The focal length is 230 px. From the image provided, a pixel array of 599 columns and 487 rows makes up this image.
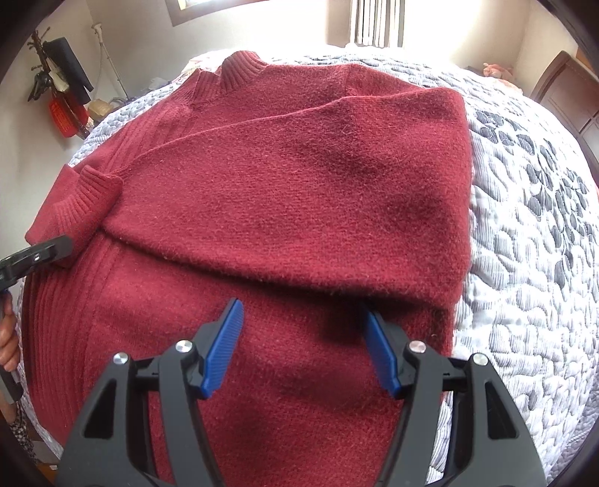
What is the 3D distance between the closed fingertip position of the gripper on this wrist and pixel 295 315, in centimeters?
1.1

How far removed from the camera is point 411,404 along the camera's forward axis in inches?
1.92

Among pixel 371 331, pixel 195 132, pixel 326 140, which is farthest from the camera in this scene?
pixel 195 132

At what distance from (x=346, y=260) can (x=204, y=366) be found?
8.0 cm

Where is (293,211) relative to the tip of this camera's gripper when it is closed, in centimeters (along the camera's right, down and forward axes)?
(-0.6, -5.8, 1.4)

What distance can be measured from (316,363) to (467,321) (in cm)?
9.4

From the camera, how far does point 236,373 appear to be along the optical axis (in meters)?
0.11

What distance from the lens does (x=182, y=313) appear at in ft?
0.40

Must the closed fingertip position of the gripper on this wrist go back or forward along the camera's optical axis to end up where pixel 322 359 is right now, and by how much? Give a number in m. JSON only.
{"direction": "back", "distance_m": 0.024}

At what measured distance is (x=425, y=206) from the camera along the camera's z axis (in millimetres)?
108

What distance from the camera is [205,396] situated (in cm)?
6.0

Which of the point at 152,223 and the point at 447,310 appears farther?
the point at 152,223

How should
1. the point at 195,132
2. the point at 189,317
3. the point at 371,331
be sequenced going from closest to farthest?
1. the point at 371,331
2. the point at 189,317
3. the point at 195,132

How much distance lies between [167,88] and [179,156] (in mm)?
295

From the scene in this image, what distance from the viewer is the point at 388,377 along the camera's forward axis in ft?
0.22

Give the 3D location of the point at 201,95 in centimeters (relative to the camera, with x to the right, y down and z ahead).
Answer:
(-12.1, -18.3, 21.6)

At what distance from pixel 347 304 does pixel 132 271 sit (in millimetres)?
156

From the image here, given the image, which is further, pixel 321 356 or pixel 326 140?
pixel 326 140

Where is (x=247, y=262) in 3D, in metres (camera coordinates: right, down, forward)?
(-0.030, 0.009, 0.127)

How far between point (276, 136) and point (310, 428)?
0.645ft

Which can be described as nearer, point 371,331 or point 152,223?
point 371,331

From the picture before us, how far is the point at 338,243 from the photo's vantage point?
12.2 cm

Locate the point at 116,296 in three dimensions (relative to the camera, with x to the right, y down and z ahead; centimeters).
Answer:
(-14.0, 3.8, 13.0)

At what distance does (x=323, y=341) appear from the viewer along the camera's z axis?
4.31 inches

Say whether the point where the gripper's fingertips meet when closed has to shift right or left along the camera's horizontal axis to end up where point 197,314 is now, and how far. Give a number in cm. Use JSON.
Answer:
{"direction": "left", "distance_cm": 6.3}

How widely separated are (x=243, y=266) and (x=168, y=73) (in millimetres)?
2341

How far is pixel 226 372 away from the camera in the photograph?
107mm
